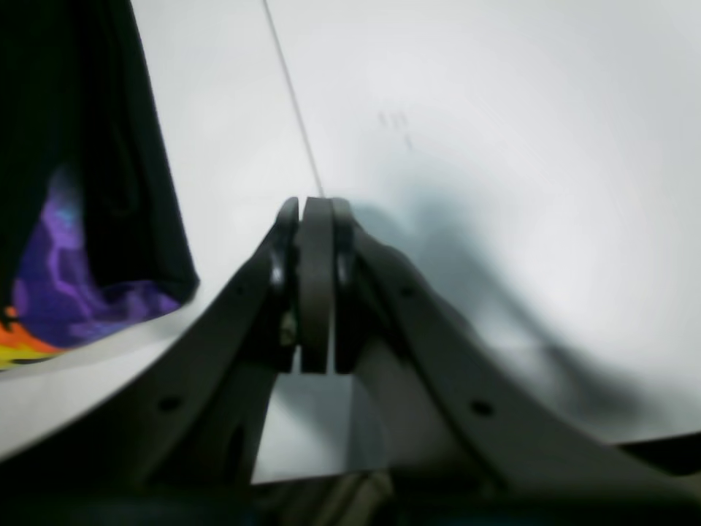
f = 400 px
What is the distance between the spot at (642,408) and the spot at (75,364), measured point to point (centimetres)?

about 25.1 centimetres

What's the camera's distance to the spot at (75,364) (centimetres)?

about 20.4 centimetres

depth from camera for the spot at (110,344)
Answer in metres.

about 0.196 metres

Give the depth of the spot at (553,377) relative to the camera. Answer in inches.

about 5.5 inches

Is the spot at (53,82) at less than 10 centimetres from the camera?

no

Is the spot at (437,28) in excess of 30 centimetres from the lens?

no

